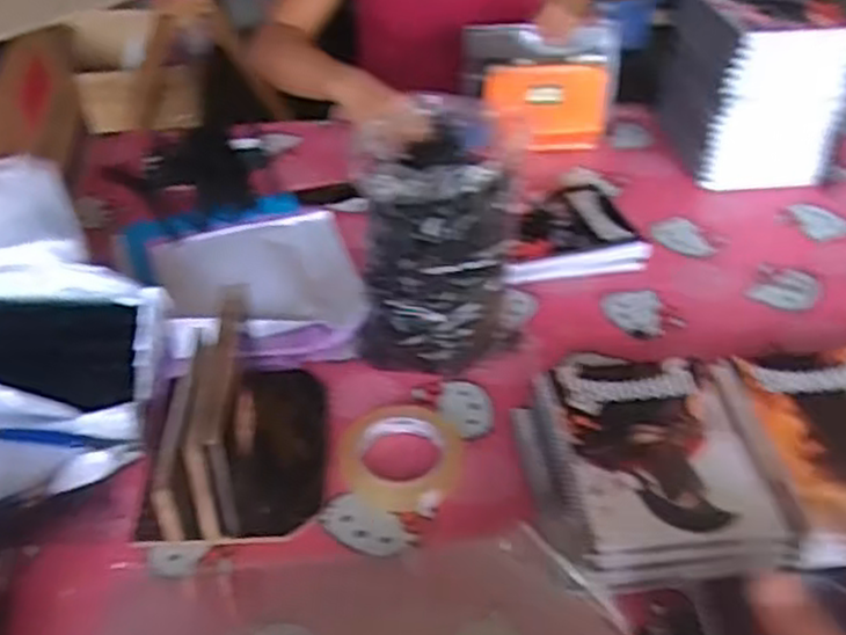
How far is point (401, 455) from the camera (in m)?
0.766
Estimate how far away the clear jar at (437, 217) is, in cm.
82.7
